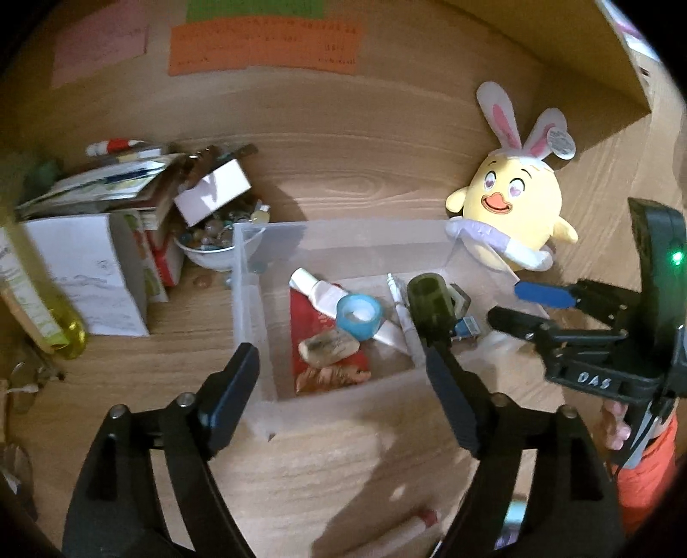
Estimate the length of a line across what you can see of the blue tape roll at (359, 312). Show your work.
Actual size ≈ 4.1 cm
Edge pixels: (338, 301), (378, 327)
Size in pixels = √((378 - 338)² + (327 - 301)²) = 48 px
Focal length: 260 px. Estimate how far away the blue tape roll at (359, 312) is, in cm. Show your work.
Depth = focal length · actual size / size in pixels = 260 · 4.1 / 48 = 22.2 cm
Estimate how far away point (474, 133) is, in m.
0.32
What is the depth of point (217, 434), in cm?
6.4
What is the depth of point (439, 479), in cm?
15.0
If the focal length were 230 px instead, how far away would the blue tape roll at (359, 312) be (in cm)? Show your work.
Depth = focal length · actual size / size in pixels = 230 · 4.1 / 48 = 19.6 cm
